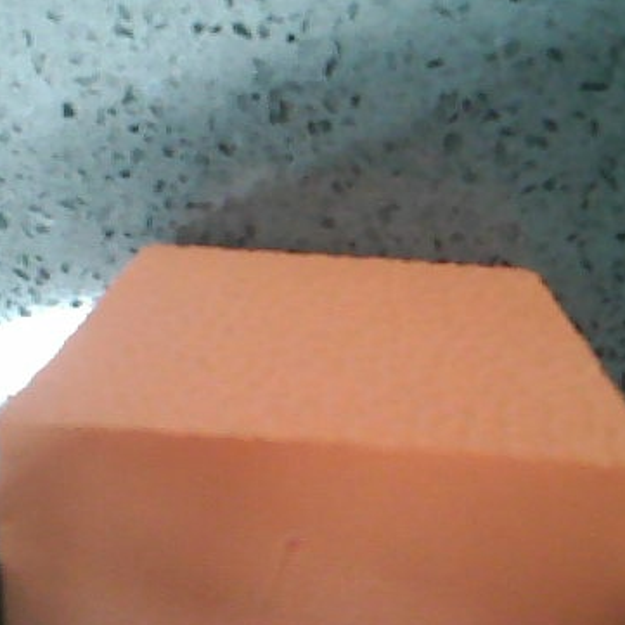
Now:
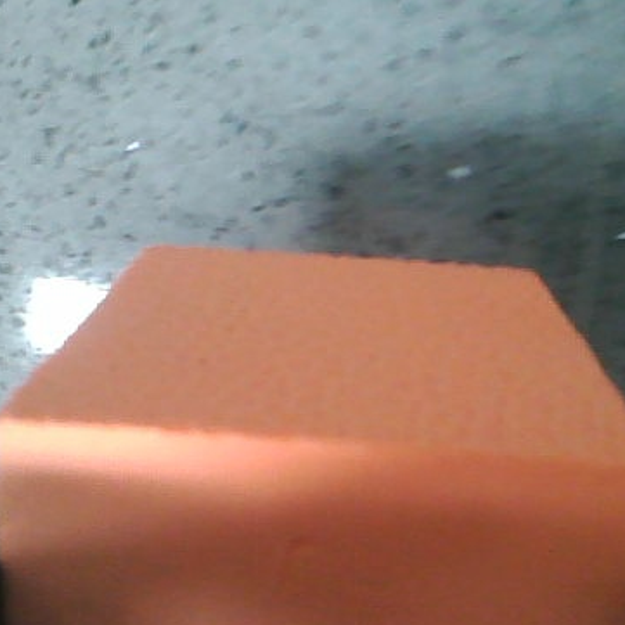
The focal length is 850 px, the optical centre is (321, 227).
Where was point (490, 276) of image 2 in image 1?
moved
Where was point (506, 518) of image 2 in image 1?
moved
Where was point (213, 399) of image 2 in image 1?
moved
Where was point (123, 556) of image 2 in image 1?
moved
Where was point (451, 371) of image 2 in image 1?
moved
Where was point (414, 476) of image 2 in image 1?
moved
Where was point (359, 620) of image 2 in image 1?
moved
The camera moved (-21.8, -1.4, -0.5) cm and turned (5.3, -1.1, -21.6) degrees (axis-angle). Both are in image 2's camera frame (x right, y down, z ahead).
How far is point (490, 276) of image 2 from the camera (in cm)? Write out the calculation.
In image 1: it moved, so can't triangulate
Depth by eye: about 11.4 cm
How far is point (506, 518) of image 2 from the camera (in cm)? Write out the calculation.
In image 1: it moved, so can't triangulate
Depth by eye: about 7.3 cm
